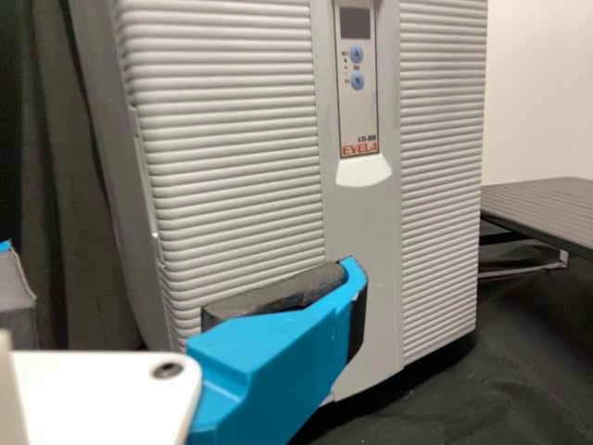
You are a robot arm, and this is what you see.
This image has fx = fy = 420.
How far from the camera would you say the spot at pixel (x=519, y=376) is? From the viewpoint of this photo, the spot at pixel (x=519, y=376) is 41.2 centimeters away.
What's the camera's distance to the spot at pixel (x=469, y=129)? Looking through the camera, the spot at pixel (x=469, y=129) is about 37.6 centimeters away.
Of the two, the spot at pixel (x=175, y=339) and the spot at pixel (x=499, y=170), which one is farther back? Between the spot at pixel (x=175, y=339) and the spot at pixel (x=499, y=170), the object deeper in the scene is the spot at pixel (x=499, y=170).
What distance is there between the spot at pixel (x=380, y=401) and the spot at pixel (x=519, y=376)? A straight line from the spot at pixel (x=380, y=401) to the spot at pixel (x=519, y=376) would be 14.1 centimeters long.
